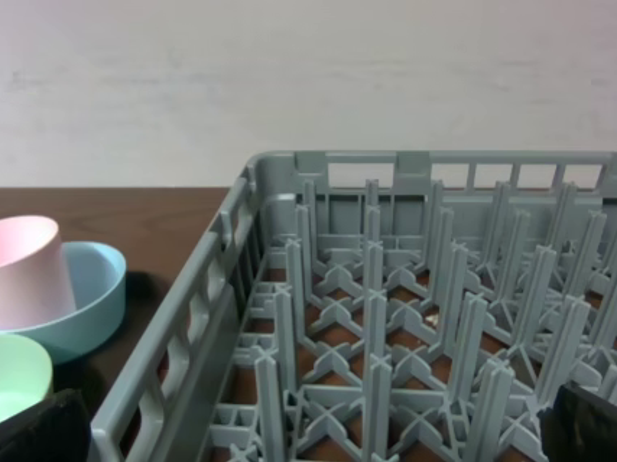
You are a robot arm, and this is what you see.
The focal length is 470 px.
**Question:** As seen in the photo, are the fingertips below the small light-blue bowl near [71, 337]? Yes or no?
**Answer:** Yes.

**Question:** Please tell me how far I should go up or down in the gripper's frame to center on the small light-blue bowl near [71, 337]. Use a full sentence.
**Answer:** The up/down move of the end effector in its own frame that lines it up with the small light-blue bowl near [71, 337] is 119 millimeters down.

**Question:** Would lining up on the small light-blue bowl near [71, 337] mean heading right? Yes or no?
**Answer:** no

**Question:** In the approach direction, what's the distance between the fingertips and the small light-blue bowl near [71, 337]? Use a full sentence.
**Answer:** Ignoring sideways offset, the small light-blue bowl near [71, 337] is ahead of the fingertips along the gripper's axis by 207 millimeters.

